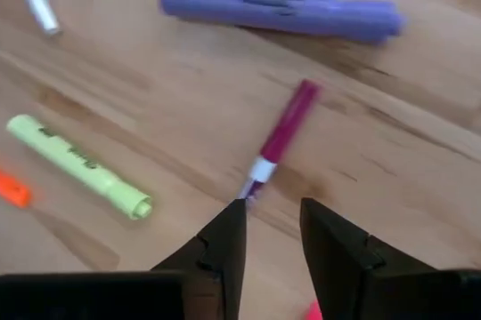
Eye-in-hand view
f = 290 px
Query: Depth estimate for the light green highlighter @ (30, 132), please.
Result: The depth is 20 cm.
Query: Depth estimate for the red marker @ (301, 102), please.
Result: The depth is 15 cm.
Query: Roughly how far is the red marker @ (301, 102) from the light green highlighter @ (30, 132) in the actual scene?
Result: They're about 19 cm apart.
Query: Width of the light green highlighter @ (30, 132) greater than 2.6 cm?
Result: no
